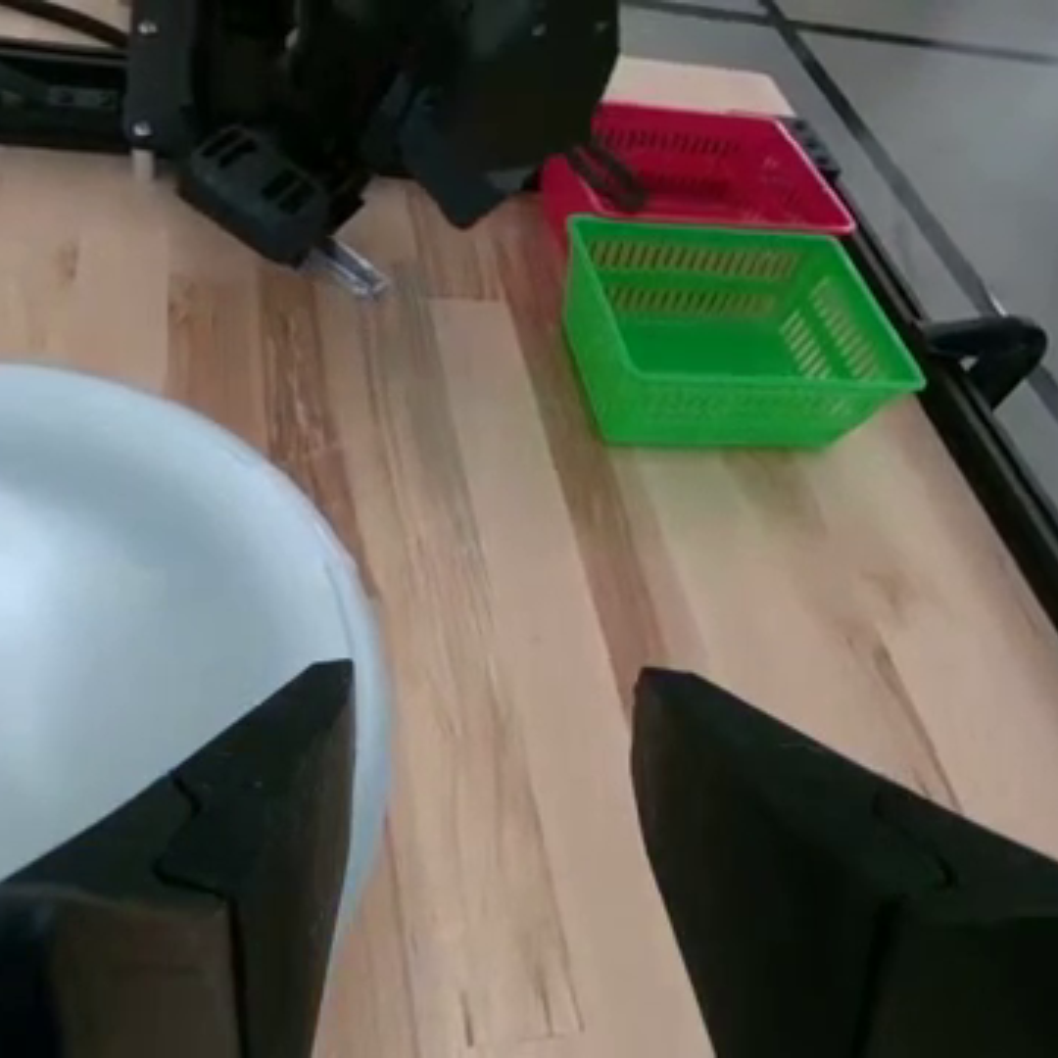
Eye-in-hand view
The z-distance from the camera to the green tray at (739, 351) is 52.3cm.
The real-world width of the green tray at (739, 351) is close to 16.2cm.
